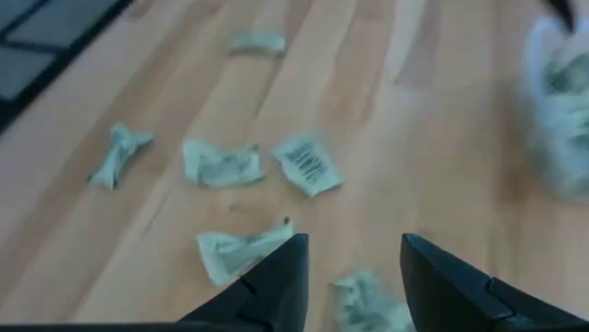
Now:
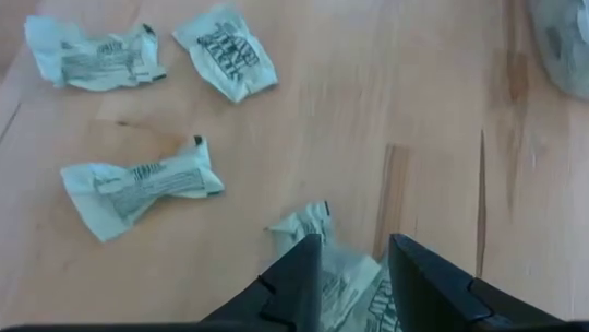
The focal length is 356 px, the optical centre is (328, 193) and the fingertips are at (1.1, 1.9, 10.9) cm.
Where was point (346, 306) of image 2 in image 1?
out of view
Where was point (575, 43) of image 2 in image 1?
[554, 158]
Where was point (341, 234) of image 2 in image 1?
[385, 288]
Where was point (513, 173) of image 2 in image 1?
[516, 253]
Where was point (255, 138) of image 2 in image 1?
[324, 221]
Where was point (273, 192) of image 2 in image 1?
[336, 259]
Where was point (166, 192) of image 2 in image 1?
[262, 254]
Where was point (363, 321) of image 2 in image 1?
out of view
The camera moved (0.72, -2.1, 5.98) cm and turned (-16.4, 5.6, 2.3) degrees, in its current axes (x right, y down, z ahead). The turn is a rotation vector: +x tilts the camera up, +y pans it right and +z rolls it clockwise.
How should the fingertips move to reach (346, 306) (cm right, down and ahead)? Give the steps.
Match in image 1: out of view, so can't triangulate
Estimated depth: about 12.5 cm
Right of the camera = (x - centre x) * depth / focal length = (346 - 328) * 12.5 / 356 = 0.6 cm
Down from the camera = (y - centre y) * depth / focal length = (306 - 193) * 12.5 / 356 = 4.0 cm
Offset = (right, down, depth) - fingertips = (0.6, 4.0, 12.5) - (1.1, 1.9, 10.9) = (-0.5, 2.1, 1.6) cm
Would the fingertips close on that exact spot? no
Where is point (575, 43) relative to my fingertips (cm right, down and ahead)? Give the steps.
Match in image 1: (554, 158)
Lens distortion: small
Corrected for the turn = (554, 158) rotated by (16.4, -5.6, -2.3) degrees = (519, 45)
Disparity in x = 519 - 575 = -56 px
Pixels from centre = 519 - 328 = 191 px
Depth = (focal length * move right - pixels from centre * move ahead) / disparity = (356 * 0.72 - 191 * 5.98) / (-56) = (256.32 - 1142.18) / (-56) = -885.86 / (-56) = 15.8 cm
Right of the camera: about 11.1 cm
Down from the camera: about -6.8 cm
Offset = (right, down, depth) - fingertips = (11.1, -6.8, 15.8) - (1.1, 1.9, 10.9) = (10.0, -8.7, 4.9) cm
Would the fingertips close on that exact spot? no
